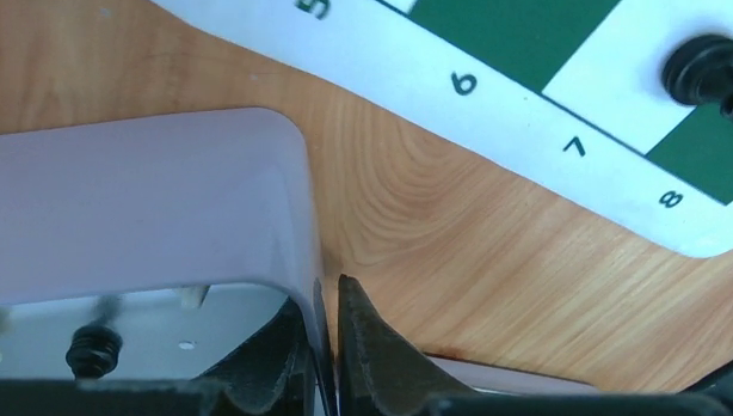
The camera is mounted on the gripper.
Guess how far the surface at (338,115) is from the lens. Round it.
about 12 centimetres
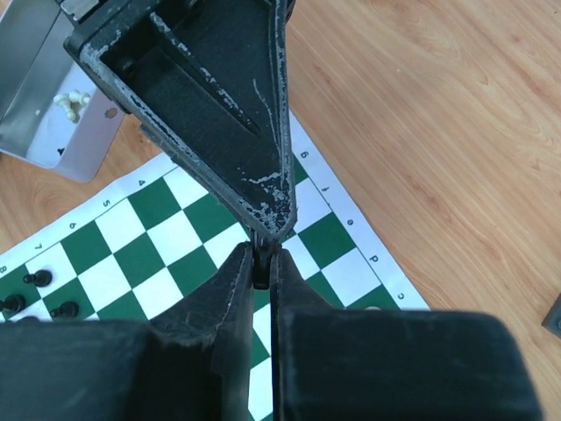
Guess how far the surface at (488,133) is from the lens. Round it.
about 34 centimetres
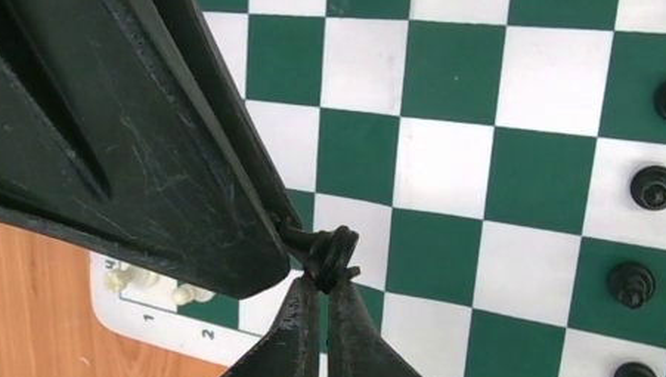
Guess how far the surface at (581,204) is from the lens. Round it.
about 24 centimetres
